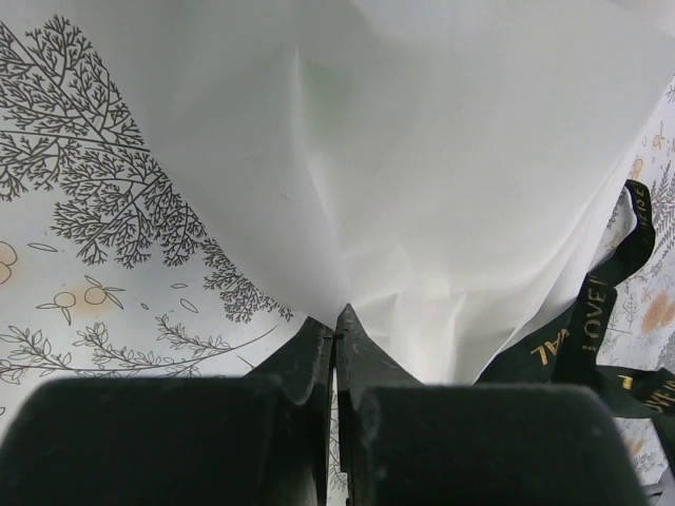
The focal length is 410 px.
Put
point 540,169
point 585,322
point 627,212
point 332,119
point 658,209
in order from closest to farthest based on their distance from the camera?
point 332,119, point 540,169, point 585,322, point 627,212, point 658,209

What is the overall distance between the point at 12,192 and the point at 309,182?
0.100 metres

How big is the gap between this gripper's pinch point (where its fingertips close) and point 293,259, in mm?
40

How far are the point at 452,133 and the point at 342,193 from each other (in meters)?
0.065

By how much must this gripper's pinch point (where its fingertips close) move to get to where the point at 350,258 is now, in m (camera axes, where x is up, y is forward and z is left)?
(0.018, 0.046, -0.007)

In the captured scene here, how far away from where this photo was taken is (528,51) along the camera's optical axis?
21.1 centimetres

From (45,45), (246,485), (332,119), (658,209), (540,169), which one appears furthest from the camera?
(658,209)

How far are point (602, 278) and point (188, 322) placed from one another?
307 millimetres

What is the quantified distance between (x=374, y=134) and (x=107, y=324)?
0.430 feet

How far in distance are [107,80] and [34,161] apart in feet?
0.108

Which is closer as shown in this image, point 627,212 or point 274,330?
point 274,330

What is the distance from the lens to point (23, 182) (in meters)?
0.123

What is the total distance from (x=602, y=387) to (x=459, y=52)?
23.0cm

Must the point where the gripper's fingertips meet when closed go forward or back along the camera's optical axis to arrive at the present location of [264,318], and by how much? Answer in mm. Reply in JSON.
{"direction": "forward", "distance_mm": 32}

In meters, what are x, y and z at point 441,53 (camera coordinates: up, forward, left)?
(0.092, 0.183, -0.046)

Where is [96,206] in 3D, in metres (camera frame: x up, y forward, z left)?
(0.017, 0.135, 0.080)

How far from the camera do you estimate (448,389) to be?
1.33 inches

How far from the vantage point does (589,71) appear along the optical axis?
9.51 inches

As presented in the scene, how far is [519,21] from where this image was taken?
0.201 m

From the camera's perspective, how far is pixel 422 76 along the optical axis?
18.1 centimetres

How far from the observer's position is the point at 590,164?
0.260 metres

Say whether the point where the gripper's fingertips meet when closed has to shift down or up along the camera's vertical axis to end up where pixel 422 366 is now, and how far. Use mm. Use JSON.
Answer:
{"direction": "down", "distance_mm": 41}

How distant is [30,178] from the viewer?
4.85 inches

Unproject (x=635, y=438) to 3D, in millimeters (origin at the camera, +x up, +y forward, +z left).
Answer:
(-230, 516, -376)

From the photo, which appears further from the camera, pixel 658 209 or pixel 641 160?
pixel 658 209

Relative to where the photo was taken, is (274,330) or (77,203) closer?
(77,203)

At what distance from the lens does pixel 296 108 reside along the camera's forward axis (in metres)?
0.159
